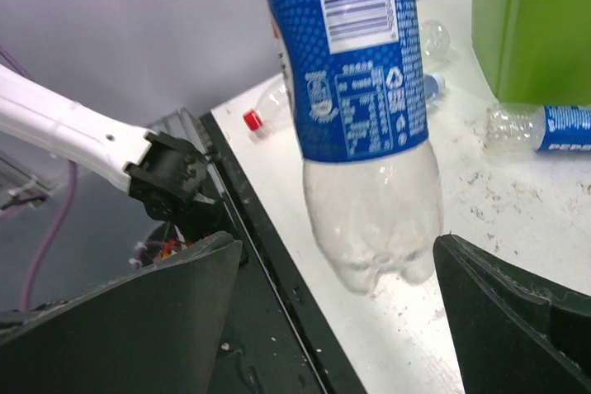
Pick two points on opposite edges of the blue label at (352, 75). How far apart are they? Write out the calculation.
Actual size ≈ 5.2 cm
Edges: (286, 81), (421, 69)
Apparent size = √((421 - 286)² + (81 - 69)²) = 136 px
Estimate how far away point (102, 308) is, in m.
0.07
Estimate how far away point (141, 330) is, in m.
0.08
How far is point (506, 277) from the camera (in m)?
0.10
